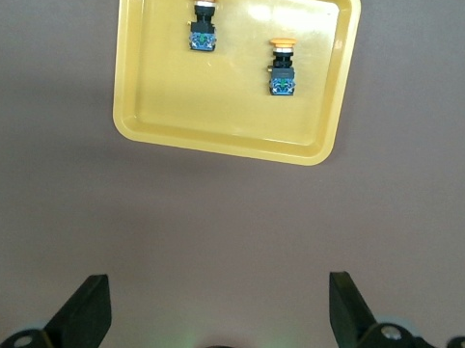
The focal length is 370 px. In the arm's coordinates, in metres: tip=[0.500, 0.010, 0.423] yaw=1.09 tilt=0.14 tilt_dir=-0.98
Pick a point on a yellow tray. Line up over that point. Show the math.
Yellow tray: pixel (182, 97)
Where the gripper would land: (252, 117)
Offset right in the picture ≈ -0.107 m
Offset up in the picture ≈ 0.031 m
Picture right, in the arm's axes = (cos(yaw), sin(yaw)) = (cos(1.09), sin(1.09)) = (0.462, 0.887)
Picture up, in the arm's axes = (-sin(yaw), cos(yaw)) = (-0.887, 0.462)
Move = offset right × picture right + offset up × picture up = -0.107 × (0.462, 0.887) + 0.031 × (-0.887, 0.462) = (-0.077, -0.081) m
Target = tip + move = (0.500, 0.010) + (-0.077, -0.081) = (0.423, -0.071) m
Length of the move = √((-0.077)² + (-0.081)²) = 0.112 m
Already lined up (within 0.02 m)? 0.112 ≥ 0.02, so no
